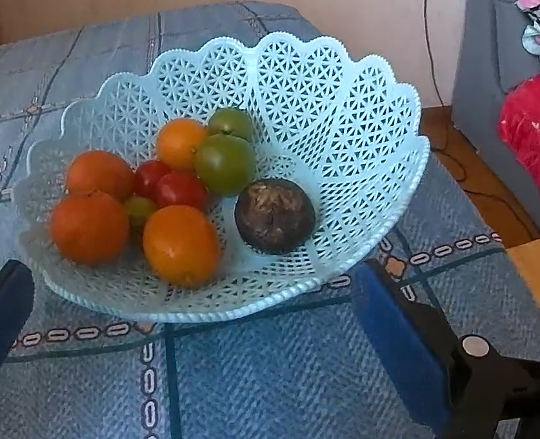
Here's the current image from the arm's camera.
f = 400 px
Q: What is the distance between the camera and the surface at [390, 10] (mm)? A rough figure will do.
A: Depth: 1229 millimetres.
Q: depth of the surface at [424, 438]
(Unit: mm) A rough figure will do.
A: The camera is 137 millimetres from the surface at [424, 438].
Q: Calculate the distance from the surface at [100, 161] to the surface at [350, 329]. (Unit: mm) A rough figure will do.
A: Straight line: 158 millimetres.
